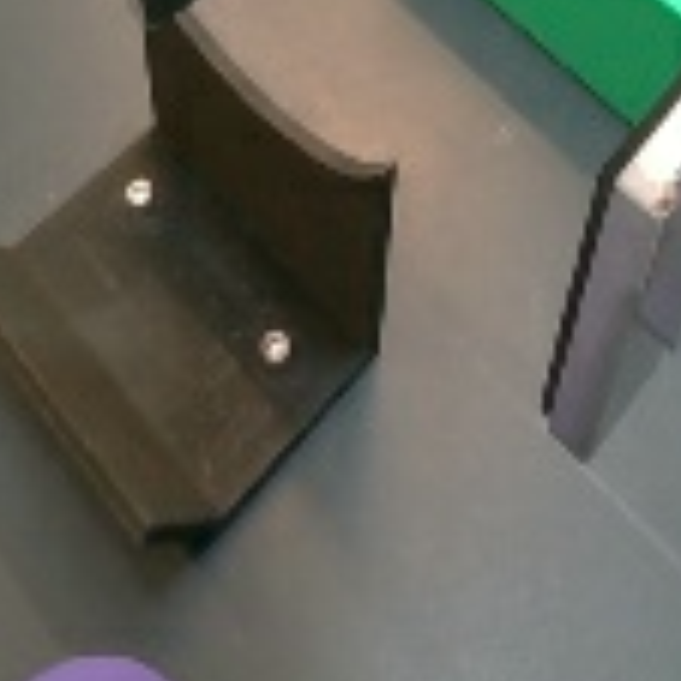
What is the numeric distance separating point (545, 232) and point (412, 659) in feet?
0.474

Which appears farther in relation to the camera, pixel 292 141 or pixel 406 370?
pixel 406 370

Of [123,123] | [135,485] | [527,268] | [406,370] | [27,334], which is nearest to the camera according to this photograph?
[135,485]

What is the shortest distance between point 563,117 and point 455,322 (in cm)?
9.7

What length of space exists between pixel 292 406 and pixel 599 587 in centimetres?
11.1

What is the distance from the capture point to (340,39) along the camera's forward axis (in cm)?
41.7

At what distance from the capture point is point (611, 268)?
0.119 metres

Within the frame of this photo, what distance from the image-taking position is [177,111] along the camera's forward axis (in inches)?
14.17

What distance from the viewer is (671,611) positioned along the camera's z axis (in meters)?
0.304

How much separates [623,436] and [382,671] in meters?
0.108

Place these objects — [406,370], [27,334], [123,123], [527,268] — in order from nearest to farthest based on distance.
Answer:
[27,334], [406,370], [527,268], [123,123]

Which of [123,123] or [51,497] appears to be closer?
[51,497]

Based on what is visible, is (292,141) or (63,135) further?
(63,135)

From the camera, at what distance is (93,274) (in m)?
0.347

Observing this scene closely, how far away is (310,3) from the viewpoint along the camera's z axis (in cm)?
42.7

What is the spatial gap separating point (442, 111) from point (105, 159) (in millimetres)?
141

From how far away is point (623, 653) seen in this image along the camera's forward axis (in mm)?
298

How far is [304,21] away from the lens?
422 mm

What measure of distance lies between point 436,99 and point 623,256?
11.58 inches

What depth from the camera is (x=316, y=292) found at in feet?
1.125

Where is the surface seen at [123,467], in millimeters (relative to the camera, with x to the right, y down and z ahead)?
(-66, 29, 286)

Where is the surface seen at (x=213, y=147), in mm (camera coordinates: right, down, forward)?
(-47, -54, 350)

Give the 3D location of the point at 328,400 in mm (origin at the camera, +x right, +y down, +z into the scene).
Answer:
(-4, 16, 328)
